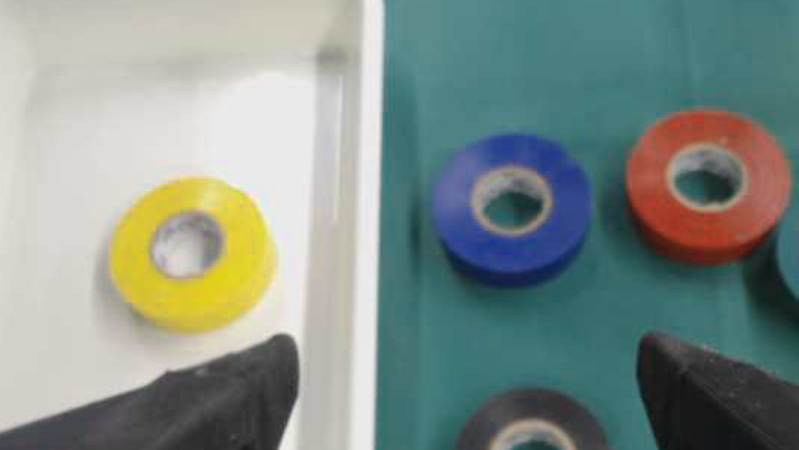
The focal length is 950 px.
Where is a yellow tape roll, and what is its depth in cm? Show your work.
Pixel: (192, 260)
Edge pixels: (120, 291), (263, 220)
Size in the image = √((263 - 120)² + (291 - 220)²) = 160 px
True size ≈ 7.2 cm
Depth = focal length × true size / size in the image = 950 × 7.2 / 160 = 42.8 cm
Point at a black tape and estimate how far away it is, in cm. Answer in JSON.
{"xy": [514, 414], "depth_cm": 40.3}
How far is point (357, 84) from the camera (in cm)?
45.8
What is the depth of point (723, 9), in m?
0.495
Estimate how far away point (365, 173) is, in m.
0.429
